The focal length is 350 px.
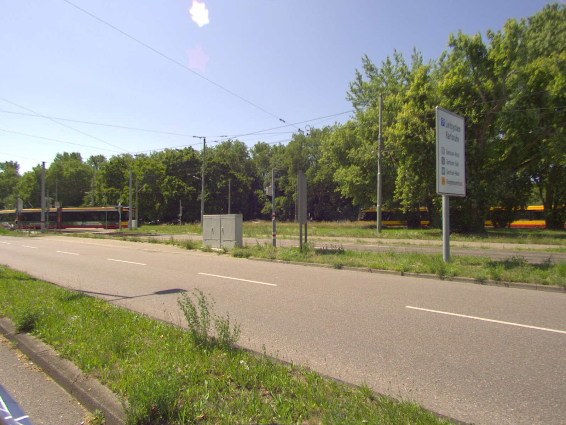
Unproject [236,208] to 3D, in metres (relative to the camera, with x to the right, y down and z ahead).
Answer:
(-9.62, -0.79, 73.04)

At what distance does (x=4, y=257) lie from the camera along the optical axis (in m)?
14.6

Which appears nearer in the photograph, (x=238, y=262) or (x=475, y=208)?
(x=238, y=262)

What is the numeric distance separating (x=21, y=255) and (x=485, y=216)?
27.7 meters

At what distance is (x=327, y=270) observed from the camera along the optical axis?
35.8ft

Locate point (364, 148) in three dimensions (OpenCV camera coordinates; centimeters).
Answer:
(873, -675, 3839)

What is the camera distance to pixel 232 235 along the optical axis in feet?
54.6

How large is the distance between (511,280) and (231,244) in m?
11.4

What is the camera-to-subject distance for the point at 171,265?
11795 mm

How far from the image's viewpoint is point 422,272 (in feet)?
31.7

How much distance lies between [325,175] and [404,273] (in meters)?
70.1

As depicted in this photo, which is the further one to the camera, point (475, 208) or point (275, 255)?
point (475, 208)

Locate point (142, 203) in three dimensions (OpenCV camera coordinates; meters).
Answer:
(-29.33, -1.92, 72.41)

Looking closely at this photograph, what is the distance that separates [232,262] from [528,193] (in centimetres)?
3948

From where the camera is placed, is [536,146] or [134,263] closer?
[134,263]

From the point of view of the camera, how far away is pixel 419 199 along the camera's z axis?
27.6m

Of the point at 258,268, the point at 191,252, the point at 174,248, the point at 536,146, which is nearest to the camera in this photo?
the point at 258,268

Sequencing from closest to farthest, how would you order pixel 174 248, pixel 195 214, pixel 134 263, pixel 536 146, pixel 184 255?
pixel 134 263 → pixel 184 255 → pixel 174 248 → pixel 536 146 → pixel 195 214

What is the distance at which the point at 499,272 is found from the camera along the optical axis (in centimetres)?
862

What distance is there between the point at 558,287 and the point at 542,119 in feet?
68.7

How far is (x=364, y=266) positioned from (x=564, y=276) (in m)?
4.69

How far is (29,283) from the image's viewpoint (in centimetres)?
726

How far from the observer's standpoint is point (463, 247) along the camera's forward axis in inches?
709
